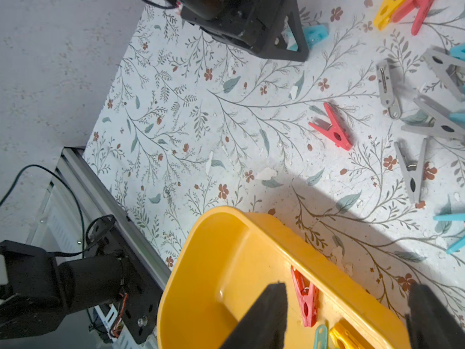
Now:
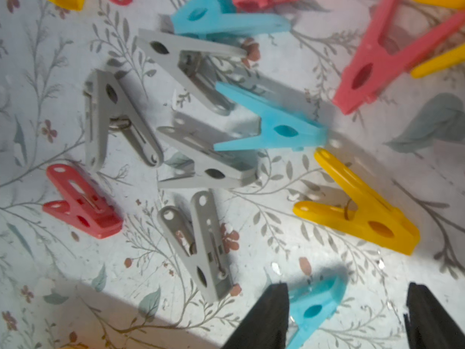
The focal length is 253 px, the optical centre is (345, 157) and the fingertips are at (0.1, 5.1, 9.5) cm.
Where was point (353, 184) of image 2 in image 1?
out of view
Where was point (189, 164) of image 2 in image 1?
[427, 121]
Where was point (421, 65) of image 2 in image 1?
out of view
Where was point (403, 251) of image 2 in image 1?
out of view
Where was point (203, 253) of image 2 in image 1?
[420, 171]
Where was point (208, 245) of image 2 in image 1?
[422, 168]
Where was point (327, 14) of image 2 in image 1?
out of view
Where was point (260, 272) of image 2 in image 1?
[444, 197]
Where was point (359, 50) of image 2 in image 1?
out of view
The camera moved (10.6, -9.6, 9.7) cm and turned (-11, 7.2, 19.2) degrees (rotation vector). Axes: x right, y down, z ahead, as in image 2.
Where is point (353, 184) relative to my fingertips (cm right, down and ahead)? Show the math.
In image 1: out of view, so can't triangulate
Depth by eye ≈ 10.6 cm
Right of the camera = (x − centre x) × depth ÷ focal length = (353 − 345) × 10.6 ÷ 253 = 0.3 cm
Down from the camera = (y − centre y) × depth ÷ focal length = (184 − 157) × 10.6 ÷ 253 = 1.1 cm
Offset = (right, down, depth) − fingertips = (0.3, 1.1, 10.6) − (0.1, 5.1, 9.5) = (0.2, -4.0, 1.1) cm
Would closing now pinch that exact spot? no
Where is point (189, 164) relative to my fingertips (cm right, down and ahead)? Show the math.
In image 1: (427, 121)
Lens distortion: small
Corrected for the turn = (427, 121) rotated by (11, -7.2, -19.2) degrees = (372, 51)
Disparity in x = 372 − 189 = 183 px
Pixels from centre = 372 − 345 = 27 px
Depth = (focal length × move right − pixels from centre × move ahead) ÷ disparity = (253 × 10.6 − 27 × 9.7) ÷ 183 = (2681.8 − 261.9) ÷ 183 = 2419.9 ÷ 183 = 13.2 cm
Right of the camera = (x − centre x) × depth ÷ focal length = (189 − 345) × 13.2 ÷ 253 = -8.1 cm
Down from the camera = (y − centre y) × depth ÷ focal length = (164 − 157) × 13.2 ÷ 253 = 0.4 cm
Offset = (right, down, depth) − fingertips = (-8.1, 0.4, 13.2) − (0.1, 5.1, 9.5) = (-8.2, -4.7, 3.7) cm
Would closing now pinch that exact spot? no
